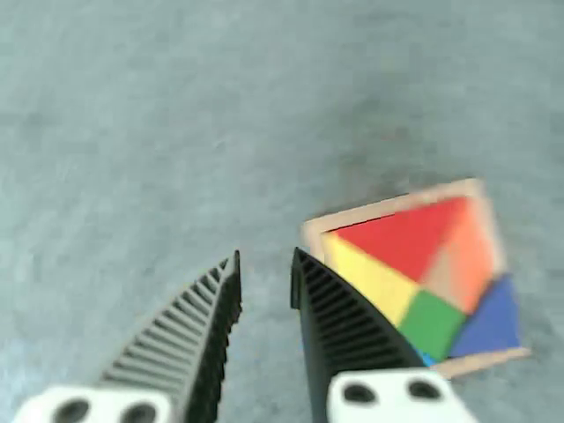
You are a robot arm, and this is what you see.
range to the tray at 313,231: 10.1 inches
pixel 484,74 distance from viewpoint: 10.9 inches
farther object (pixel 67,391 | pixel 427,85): Pixel 427,85
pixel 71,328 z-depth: 9.9 inches
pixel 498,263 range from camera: 10.3 inches
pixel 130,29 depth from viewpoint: 10.5 inches
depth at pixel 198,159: 10.4 inches
